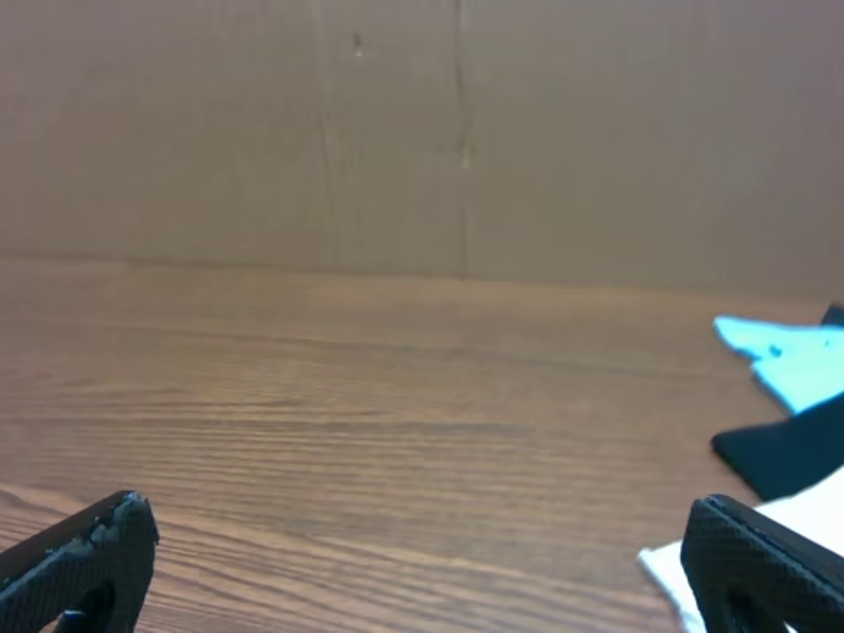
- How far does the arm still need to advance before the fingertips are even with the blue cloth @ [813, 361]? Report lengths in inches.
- 12.0 inches
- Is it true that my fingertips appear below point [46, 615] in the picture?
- no
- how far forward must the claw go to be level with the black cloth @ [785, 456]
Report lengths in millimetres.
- 210 millimetres
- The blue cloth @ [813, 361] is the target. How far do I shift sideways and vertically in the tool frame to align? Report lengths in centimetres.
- right by 29.5 centimetres; down by 13.8 centimetres
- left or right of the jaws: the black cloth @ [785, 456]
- right
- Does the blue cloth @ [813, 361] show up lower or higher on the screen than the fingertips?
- higher
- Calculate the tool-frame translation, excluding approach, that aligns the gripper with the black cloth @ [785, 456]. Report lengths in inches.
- right by 8.8 inches; down by 6.0 inches
